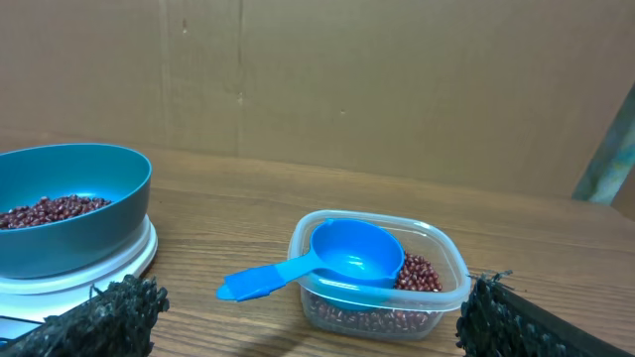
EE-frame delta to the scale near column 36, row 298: 9.2 inches left; 5.2 inches down; 5.0 inches forward.
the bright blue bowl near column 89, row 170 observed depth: 14.5 inches.
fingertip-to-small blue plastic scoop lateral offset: 1.5 inches right.
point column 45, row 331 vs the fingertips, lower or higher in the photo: Lower.
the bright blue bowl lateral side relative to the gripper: Left.
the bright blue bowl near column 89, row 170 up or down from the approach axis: Down.
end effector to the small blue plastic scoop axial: 7.7 inches.
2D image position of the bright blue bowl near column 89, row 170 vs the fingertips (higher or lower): Higher.
